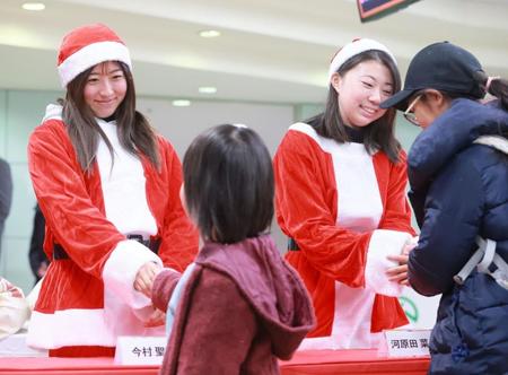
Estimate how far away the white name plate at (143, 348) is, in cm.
298.6
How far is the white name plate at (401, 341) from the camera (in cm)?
325.9
